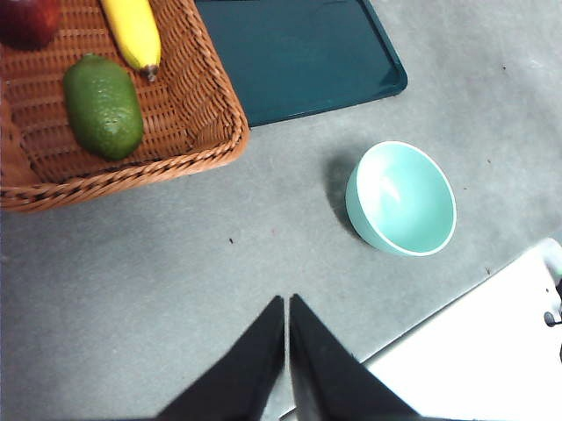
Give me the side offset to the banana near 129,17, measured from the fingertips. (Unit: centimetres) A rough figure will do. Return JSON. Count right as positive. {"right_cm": -14}
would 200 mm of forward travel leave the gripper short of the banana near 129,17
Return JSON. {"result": true}
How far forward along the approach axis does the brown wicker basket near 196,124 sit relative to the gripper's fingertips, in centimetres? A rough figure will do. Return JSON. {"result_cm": 26}
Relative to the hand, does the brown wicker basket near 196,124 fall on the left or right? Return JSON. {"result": "left"}
